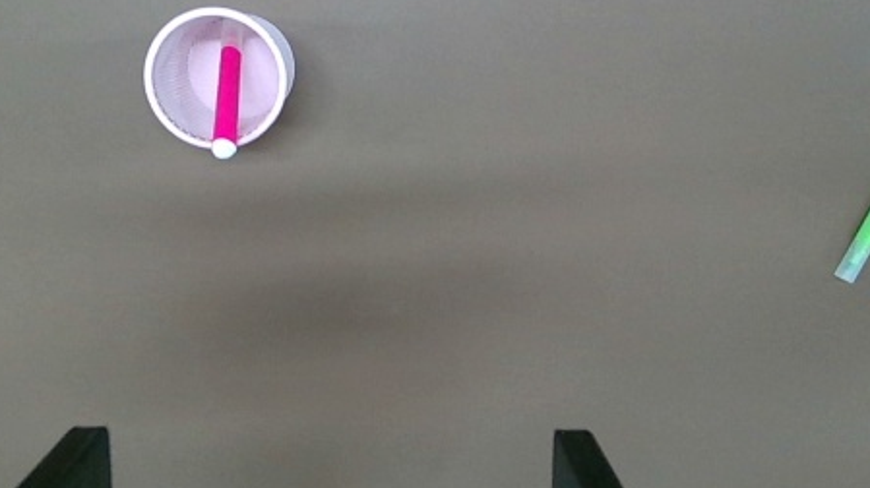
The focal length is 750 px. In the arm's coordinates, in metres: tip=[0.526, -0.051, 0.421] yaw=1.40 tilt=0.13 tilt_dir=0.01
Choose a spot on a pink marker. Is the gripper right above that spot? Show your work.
Pink marker: pixel (227, 62)
Where the gripper would land: (355, 123)
Gap right in the image ~ -0.087 m
Gap up in the image ~ 0.053 m
Image right, in the arm's axes = (cos(yaw), sin(yaw)) = (cos(1.40), sin(1.40)) = (0.170, 0.985)
Image up, in the arm's axes = (-sin(yaw), cos(yaw)) = (-0.985, 0.170)
Move = gap right * image right + gap up * image up = -0.087 * (0.170, 0.985) + 0.053 * (-0.985, 0.170) = (-0.067, -0.077) m
Goal = tip + move = (0.526, -0.051) + (-0.067, -0.077) = (0.459, -0.128) m
Distance to move = sqrt((-0.067)**2 + (-0.077)**2) = 0.102 m
Lined up (within 0.02 m)? 0.102 >= 0.02, so no
